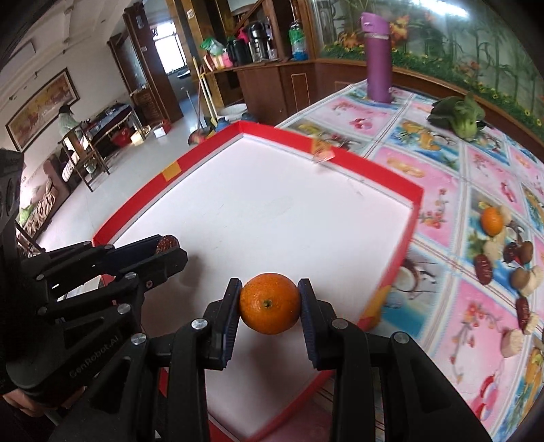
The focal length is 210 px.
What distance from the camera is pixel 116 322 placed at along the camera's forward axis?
0.066 m

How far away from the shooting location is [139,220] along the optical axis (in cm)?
22.4

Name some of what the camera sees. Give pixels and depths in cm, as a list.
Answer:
- glossy tablecloth (442, 190): 18.3 cm

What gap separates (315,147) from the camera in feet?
0.702

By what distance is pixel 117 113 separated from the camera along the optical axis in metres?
2.244

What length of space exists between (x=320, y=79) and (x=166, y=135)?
2429 mm

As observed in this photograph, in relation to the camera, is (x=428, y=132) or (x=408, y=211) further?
(x=428, y=132)

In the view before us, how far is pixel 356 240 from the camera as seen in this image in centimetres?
16.6

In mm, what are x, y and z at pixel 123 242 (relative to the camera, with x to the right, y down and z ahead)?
(-175, 15, 207)

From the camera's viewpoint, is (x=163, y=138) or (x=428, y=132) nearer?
(x=428, y=132)

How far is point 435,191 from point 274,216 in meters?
0.193

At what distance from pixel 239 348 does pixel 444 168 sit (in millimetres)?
318

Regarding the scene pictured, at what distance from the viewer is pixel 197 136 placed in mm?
1991

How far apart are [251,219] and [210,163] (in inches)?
4.91

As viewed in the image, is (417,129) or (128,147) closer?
(417,129)

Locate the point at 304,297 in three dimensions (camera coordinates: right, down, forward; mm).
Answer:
(17, 34, 101)

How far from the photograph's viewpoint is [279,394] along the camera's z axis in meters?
0.104

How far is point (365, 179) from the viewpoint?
0.656ft
